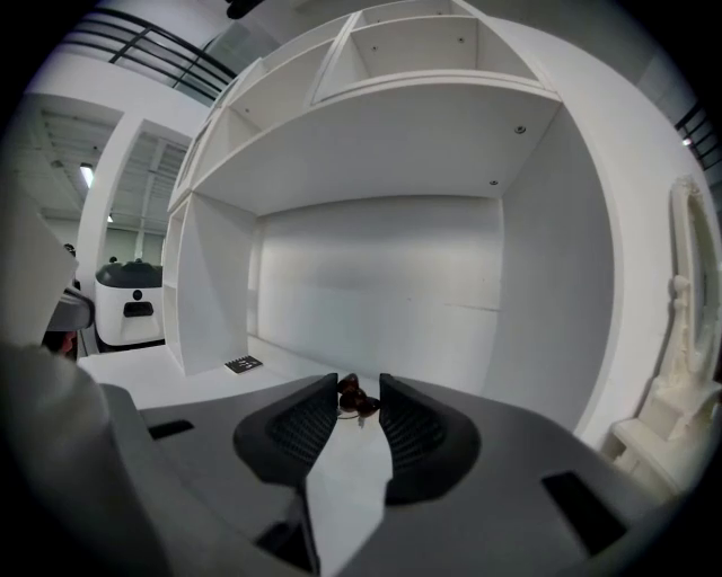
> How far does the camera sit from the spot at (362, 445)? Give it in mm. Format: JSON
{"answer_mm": 242}
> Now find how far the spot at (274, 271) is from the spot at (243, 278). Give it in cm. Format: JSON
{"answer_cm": 11.0}
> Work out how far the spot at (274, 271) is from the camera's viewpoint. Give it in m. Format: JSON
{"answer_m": 0.515}
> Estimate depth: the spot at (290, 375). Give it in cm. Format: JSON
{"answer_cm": 44.5}
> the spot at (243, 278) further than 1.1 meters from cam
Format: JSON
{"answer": false}
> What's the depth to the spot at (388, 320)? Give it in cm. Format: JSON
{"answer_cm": 37.0}
